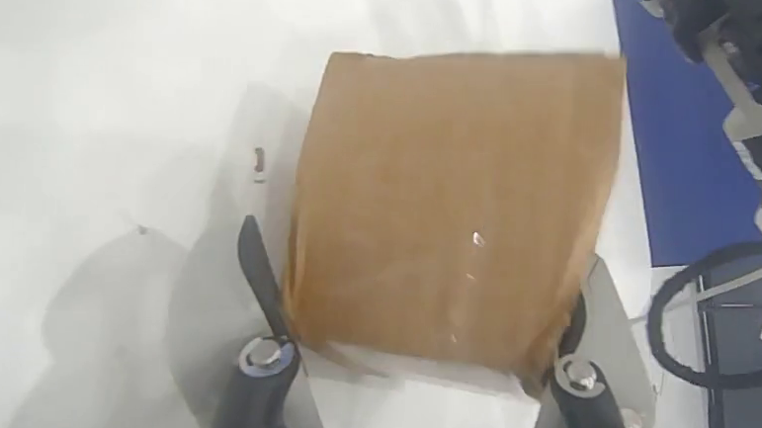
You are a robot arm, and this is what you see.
Q1. Edge to edge, how wide is the carton at (454, 205) (m)?
A1. 0.073 m

Q2. how far away is the carton at (454, 205) from the camera in this shot
(Unit: m)
A2. 0.109 m

